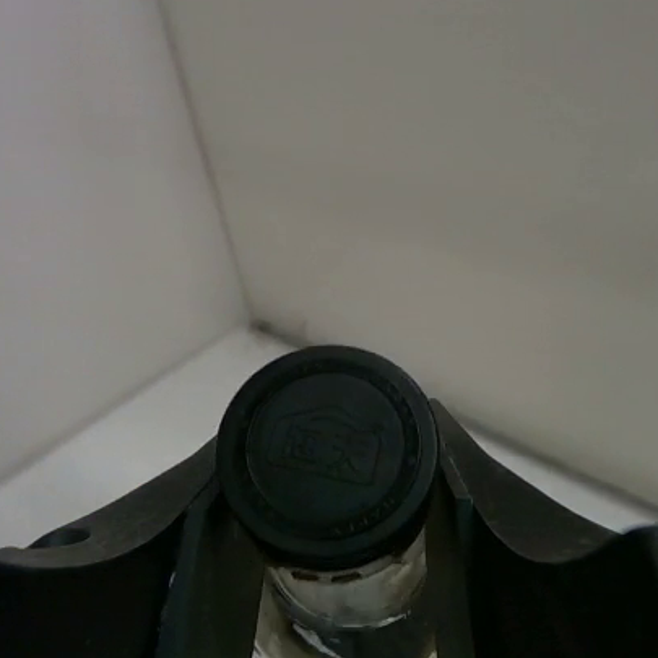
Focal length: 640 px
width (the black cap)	3.4 cm
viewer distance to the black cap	9.9 cm
